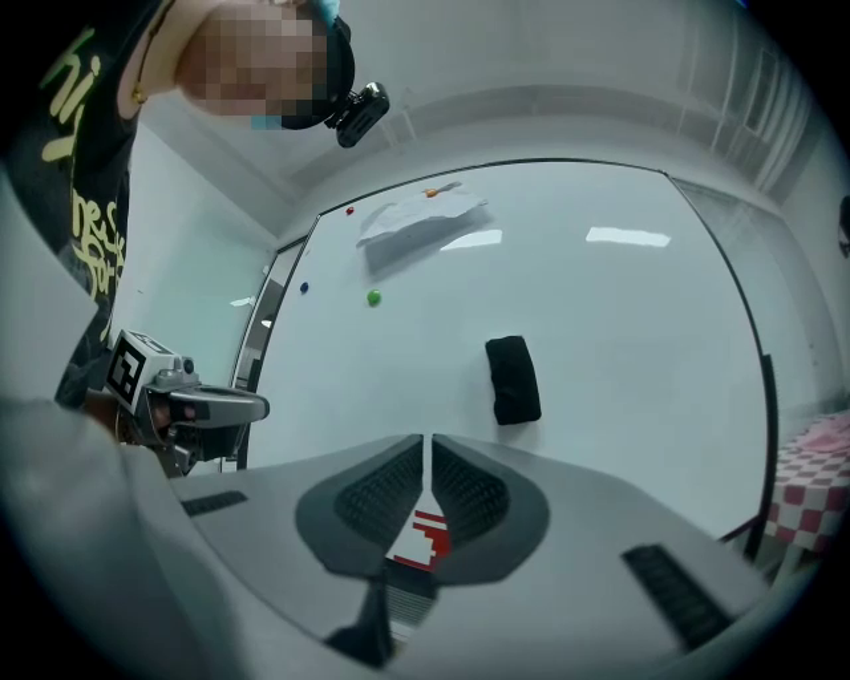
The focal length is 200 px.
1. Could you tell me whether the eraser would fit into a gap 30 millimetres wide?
no
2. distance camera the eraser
232 millimetres
